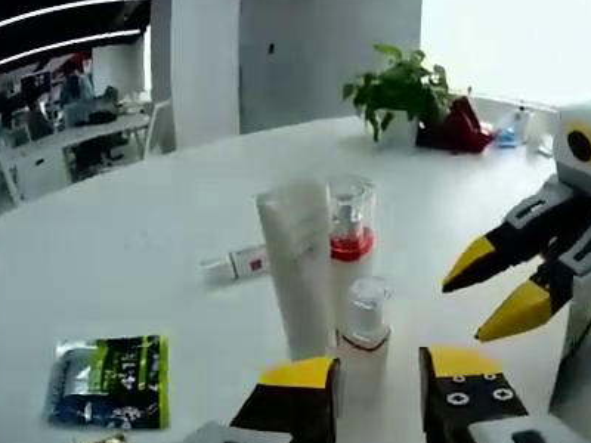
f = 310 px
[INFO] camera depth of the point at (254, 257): 40.9 cm
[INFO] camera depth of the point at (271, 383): 8.6 cm
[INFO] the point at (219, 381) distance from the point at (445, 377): 24.5 cm
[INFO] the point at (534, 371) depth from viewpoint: 21.4 cm
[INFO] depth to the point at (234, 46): 269.7 cm
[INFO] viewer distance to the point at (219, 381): 26.5 cm
